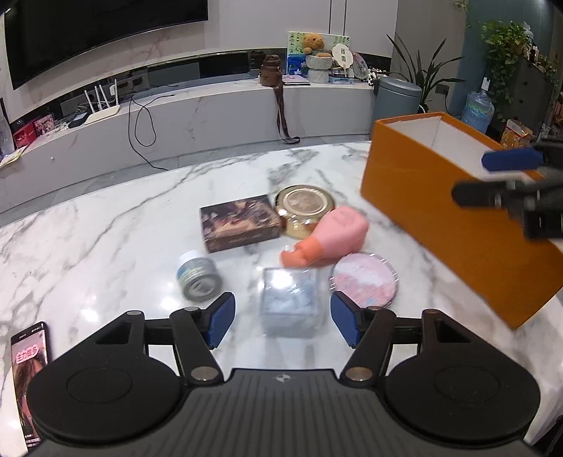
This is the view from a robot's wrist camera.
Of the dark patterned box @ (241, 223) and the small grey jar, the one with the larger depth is the dark patterned box.
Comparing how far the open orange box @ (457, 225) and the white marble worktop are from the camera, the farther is the white marble worktop.
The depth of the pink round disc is 25.0cm.
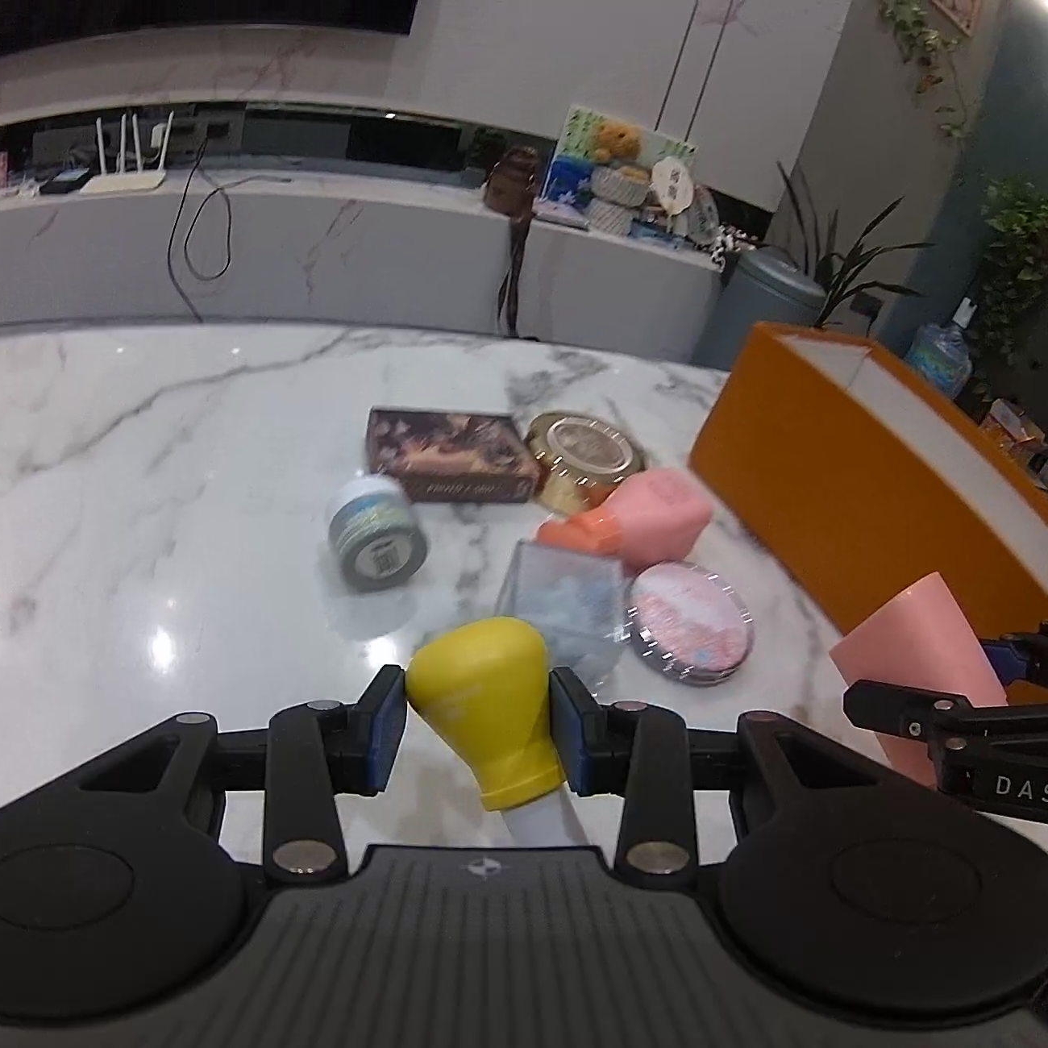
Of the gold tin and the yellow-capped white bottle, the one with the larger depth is the gold tin.
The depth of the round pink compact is 27.6cm.
